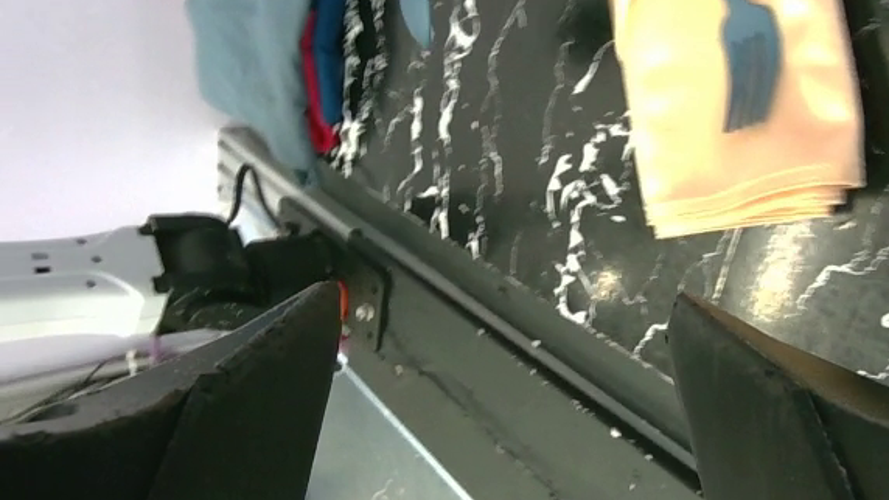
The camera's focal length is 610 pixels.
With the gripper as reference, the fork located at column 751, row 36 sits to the right.
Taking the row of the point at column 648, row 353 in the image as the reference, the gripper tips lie above it.
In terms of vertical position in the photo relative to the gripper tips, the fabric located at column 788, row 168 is further up.
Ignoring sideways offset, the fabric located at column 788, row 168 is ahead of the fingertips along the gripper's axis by 68 mm.
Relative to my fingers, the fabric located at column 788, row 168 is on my right.
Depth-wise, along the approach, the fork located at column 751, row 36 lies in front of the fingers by 117 mm.
